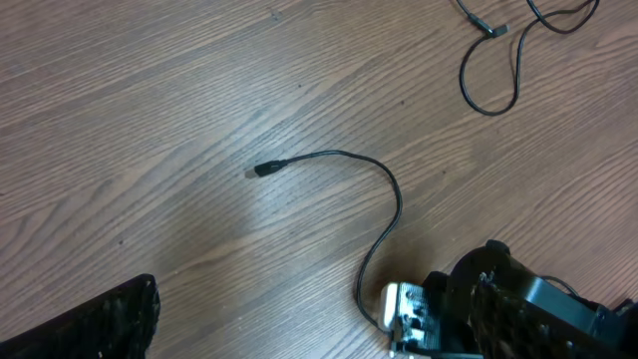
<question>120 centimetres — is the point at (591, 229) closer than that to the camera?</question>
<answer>Yes</answer>
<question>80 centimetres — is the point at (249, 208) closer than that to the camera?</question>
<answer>Yes</answer>
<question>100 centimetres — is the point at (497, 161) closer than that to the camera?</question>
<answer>Yes</answer>
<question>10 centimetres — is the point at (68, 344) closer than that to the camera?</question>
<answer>Yes</answer>
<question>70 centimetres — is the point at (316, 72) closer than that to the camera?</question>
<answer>Yes</answer>
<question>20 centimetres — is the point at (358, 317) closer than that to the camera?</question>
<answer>No</answer>
